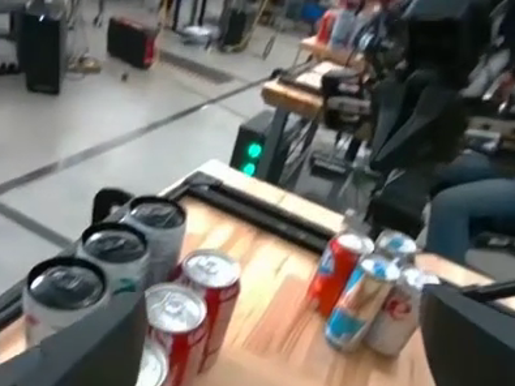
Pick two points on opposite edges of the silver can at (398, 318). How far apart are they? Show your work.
Physical size ≈ 13.2 cm
Opposite edges: (378, 353), (425, 273)
Apparent size = √((425 − 378)² + (353 − 273)²) = 93 px
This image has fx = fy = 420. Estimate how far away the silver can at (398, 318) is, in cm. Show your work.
Distance from the camera = focal length × physical size / apparent size = 420 × 13.2 / 93 = 59.6 cm
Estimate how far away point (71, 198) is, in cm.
230.4
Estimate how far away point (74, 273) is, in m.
0.301
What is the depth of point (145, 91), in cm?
398.0
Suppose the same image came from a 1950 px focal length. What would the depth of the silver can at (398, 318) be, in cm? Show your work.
Distance from the camera = focal length × physical size / apparent size = 1950 × 13.2 / 93 = 276.8 cm
